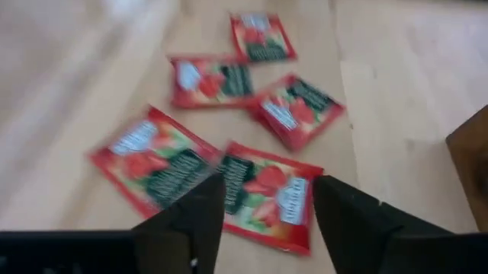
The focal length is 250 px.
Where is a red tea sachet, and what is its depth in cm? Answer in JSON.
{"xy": [268, 180], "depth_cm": 17.4}
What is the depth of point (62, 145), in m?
0.186
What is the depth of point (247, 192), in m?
0.169
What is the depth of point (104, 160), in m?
0.176
